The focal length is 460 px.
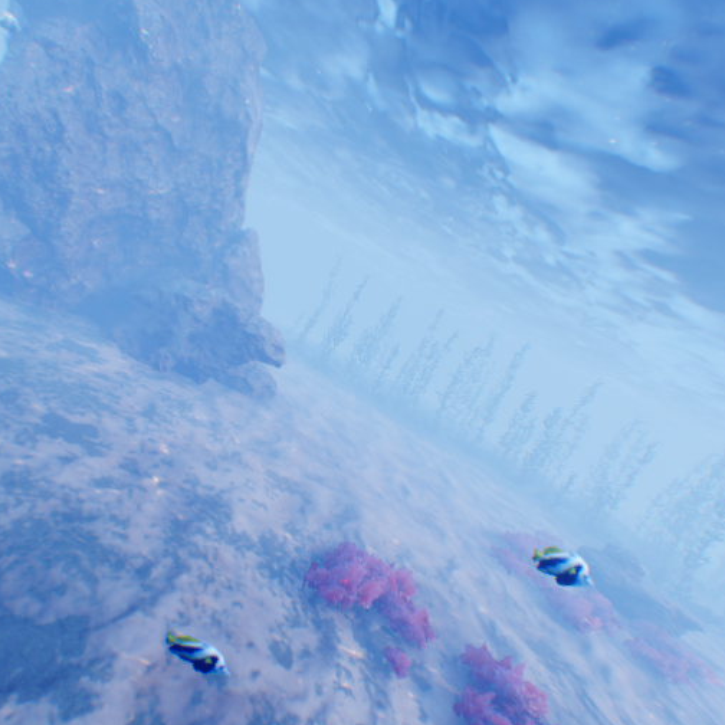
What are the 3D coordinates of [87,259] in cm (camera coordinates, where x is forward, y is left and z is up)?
(1614, 997, 368)

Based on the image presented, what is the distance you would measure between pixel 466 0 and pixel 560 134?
5.24 metres

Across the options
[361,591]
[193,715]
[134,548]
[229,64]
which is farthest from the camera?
[229,64]

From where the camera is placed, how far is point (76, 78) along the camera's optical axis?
1415 cm

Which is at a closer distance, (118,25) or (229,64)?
(118,25)

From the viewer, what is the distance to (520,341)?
70.4m

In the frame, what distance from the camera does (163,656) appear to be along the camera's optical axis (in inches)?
216

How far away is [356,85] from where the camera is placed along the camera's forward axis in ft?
61.7

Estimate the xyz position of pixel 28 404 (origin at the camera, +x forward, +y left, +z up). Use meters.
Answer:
(9.18, 7.05, -0.90)

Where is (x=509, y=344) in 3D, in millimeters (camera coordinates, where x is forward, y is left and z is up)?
(81348, -25006, 2864)

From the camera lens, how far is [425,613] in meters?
9.10

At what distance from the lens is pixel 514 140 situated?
1688 cm

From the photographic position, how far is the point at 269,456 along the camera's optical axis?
13281mm

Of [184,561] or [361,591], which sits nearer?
[184,561]

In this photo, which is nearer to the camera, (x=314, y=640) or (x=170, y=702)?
(x=170, y=702)

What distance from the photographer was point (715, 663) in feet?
55.3

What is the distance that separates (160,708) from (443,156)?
70.5 ft

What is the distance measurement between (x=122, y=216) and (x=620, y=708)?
20357mm

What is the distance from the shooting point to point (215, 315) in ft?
54.0

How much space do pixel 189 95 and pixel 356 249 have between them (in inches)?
1941

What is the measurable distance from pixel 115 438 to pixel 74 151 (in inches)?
392

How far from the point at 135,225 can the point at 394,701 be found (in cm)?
1710

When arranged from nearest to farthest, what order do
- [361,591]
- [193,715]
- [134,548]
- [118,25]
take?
1. [193,715]
2. [134,548]
3. [361,591]
4. [118,25]
